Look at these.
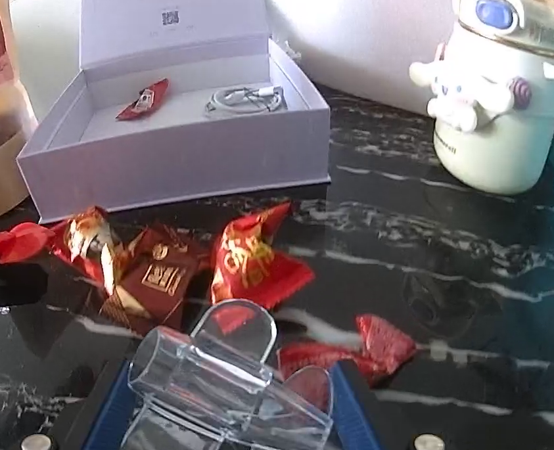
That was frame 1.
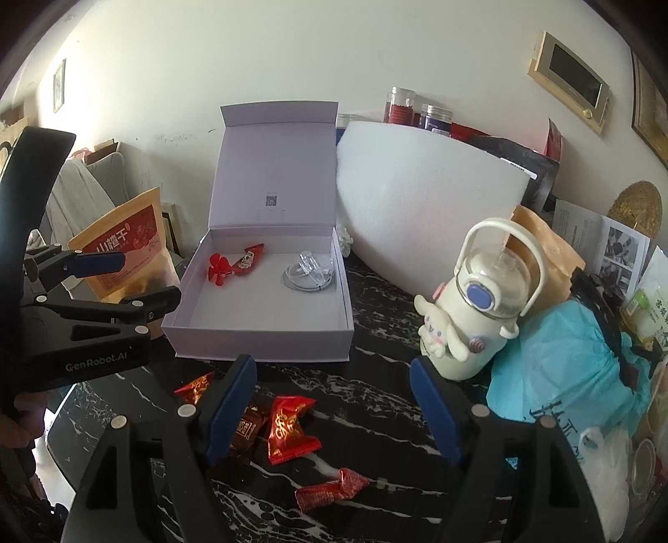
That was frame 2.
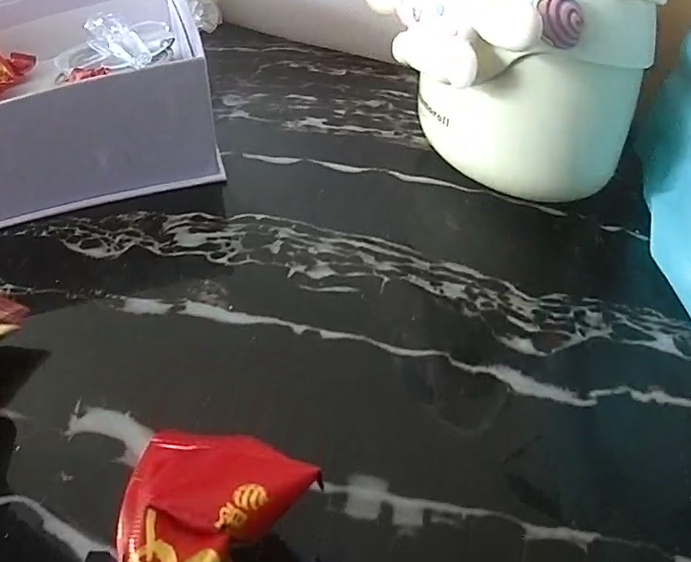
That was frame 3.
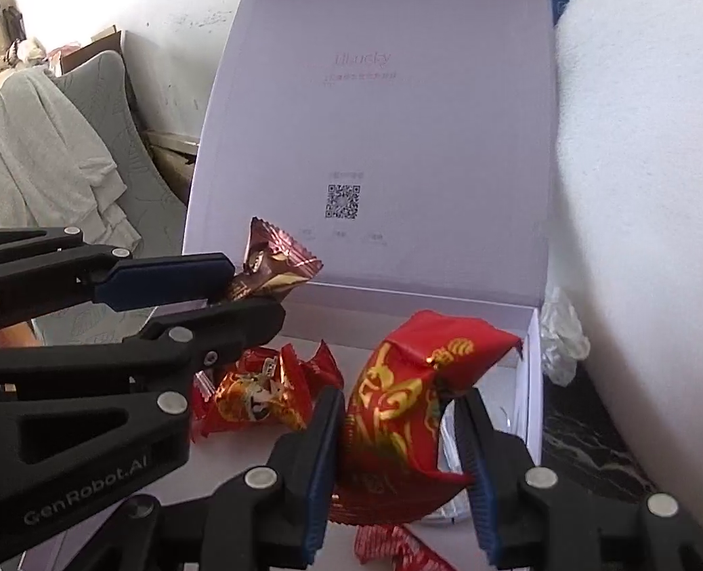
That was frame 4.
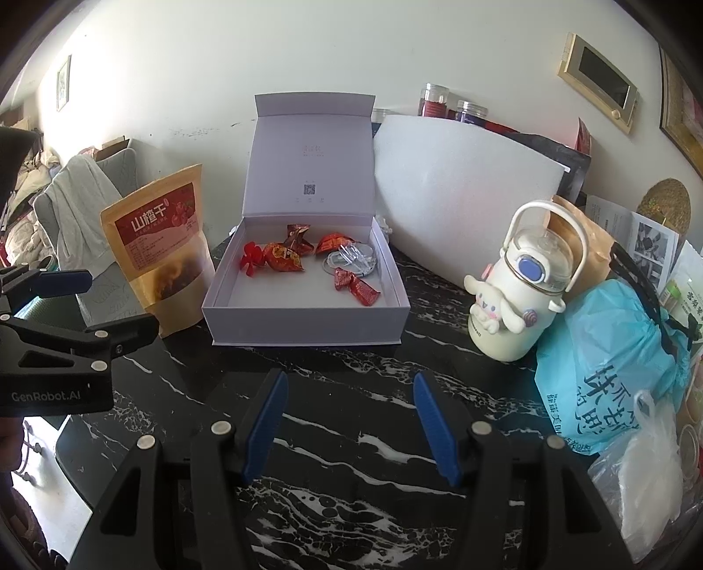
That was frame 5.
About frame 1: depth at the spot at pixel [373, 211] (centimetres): 27
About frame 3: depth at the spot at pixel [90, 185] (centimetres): 22
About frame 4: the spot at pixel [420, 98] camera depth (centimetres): 21
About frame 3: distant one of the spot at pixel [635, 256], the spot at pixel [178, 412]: spot at pixel [635, 256]
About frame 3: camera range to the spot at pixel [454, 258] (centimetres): 21
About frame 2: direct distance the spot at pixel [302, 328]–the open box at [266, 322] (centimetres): 5
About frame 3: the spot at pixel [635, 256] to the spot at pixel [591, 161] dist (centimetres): 4
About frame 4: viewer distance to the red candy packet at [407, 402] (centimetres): 9
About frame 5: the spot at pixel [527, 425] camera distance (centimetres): 24
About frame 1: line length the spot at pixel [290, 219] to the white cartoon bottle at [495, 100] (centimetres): 15
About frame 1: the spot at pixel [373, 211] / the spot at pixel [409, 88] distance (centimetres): 18
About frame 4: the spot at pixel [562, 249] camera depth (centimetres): 20
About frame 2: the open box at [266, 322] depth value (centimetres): 34
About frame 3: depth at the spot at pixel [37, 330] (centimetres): 18
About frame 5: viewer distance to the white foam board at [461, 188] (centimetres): 34
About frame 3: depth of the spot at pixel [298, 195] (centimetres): 24
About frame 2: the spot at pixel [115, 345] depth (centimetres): 8
